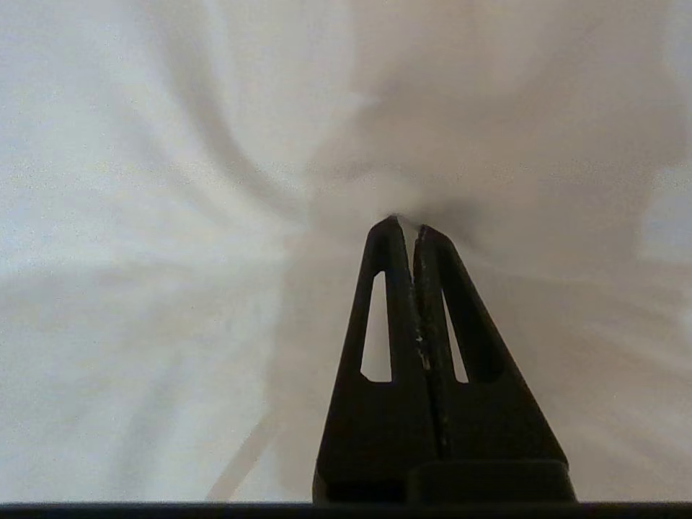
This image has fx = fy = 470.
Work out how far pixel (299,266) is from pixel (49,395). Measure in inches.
About 4.1 inches apart.
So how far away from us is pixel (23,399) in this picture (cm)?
I'd say 18.0 centimetres.
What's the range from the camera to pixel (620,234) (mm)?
The depth is 149 millimetres.
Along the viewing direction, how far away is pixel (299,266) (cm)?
About 17.0 centimetres from the camera.
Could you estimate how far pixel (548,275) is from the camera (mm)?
Roughly 159 millimetres.
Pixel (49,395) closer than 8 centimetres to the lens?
no
